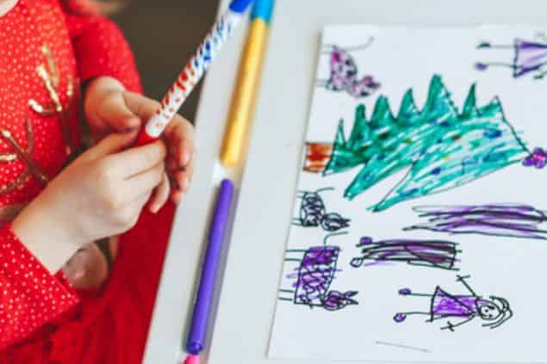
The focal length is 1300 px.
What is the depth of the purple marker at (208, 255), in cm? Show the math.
Opposite edges: (227, 177), (193, 355)
Actual span across the line of sight ≈ 11.5 cm
Span in pixels = √((227 - 193)² + (355 - 177)²) = 181 px
Distance = focal length × actual span / span in pixels = 1300 × 11.5 / 181 = 82.6 cm
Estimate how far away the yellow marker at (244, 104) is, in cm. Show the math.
Opposite edges: (261, 20), (228, 170)
Actual span across the line of sight ≈ 10.8 cm
Span in pixels = √((261 - 228)² + (170 - 20)²) = 154 px
Distance = focal length × actual span / span in pixels = 1300 × 10.8 / 154 = 91.2 cm
